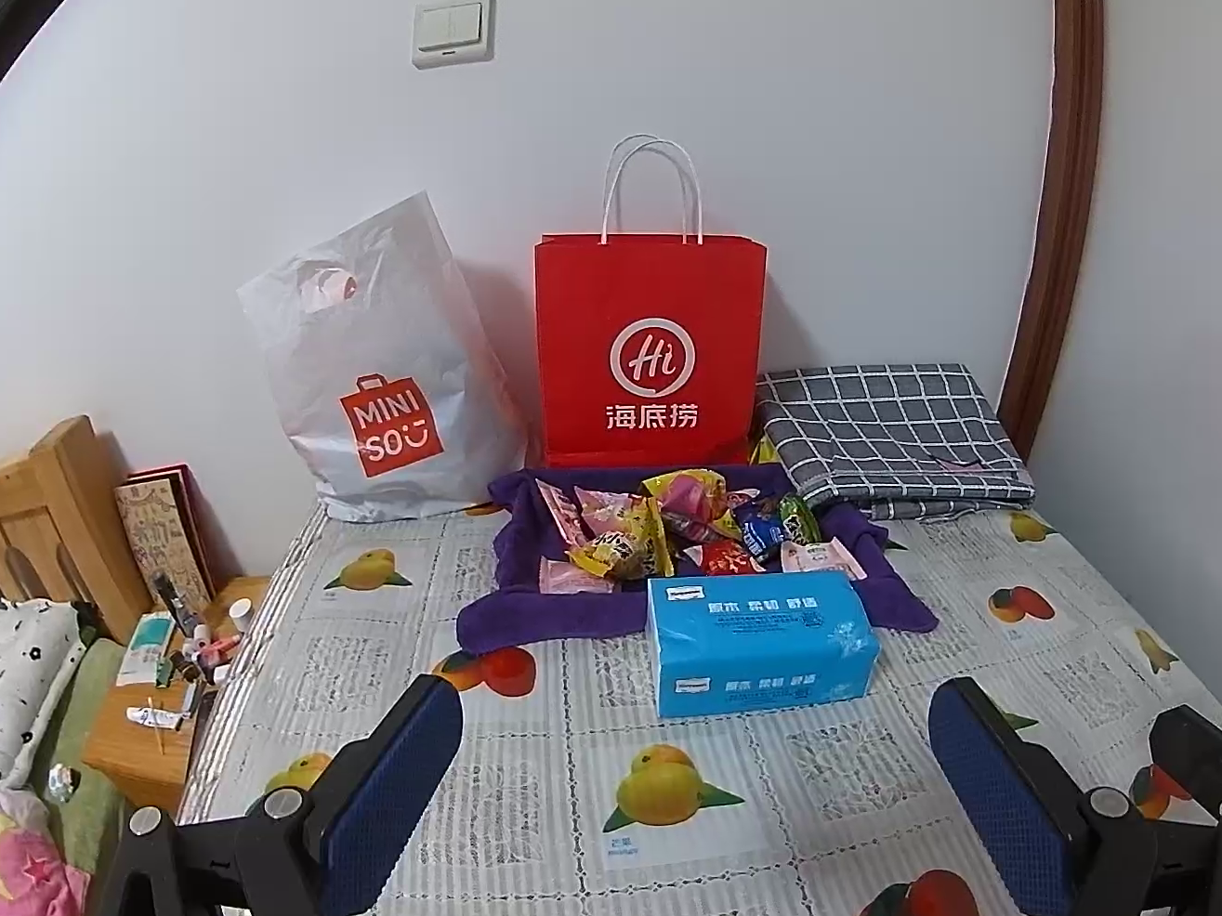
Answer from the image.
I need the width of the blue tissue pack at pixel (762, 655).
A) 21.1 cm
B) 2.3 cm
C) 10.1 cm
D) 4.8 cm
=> C) 10.1 cm
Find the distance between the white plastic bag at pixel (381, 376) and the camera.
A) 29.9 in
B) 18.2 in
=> B) 18.2 in
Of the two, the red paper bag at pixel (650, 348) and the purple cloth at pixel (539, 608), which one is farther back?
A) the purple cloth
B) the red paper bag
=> B) the red paper bag
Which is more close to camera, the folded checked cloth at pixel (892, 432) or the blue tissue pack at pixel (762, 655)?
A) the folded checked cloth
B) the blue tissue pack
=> B) the blue tissue pack
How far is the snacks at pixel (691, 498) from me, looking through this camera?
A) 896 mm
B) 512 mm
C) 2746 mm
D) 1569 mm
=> B) 512 mm
